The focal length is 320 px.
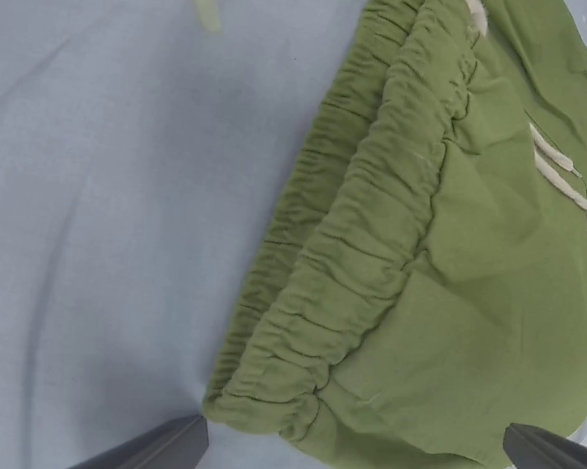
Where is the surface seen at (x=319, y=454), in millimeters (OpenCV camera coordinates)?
(6, 72, 93)

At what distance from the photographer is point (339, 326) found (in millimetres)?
86

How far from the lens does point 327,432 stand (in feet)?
0.310

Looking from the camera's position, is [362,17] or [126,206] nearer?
[126,206]

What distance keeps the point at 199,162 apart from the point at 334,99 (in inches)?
1.85

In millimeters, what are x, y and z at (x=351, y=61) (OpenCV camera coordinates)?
(18, -59, 103)

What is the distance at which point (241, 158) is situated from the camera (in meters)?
0.097

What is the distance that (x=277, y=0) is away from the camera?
0.101 meters

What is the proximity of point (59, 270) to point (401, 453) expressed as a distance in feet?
0.420

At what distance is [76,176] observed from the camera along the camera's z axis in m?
0.075

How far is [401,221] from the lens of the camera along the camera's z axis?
0.284 ft

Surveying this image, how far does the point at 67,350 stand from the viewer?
0.235ft

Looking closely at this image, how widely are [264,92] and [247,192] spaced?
33mm

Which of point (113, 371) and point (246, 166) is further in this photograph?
point (246, 166)

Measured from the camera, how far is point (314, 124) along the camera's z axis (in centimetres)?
10.2

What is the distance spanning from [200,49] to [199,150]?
0.102ft

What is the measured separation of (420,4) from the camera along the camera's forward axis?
103 millimetres

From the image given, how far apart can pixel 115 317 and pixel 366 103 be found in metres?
0.096

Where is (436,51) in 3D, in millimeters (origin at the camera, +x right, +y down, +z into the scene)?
(43, -60, 91)

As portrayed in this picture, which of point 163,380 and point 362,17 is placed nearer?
point 163,380
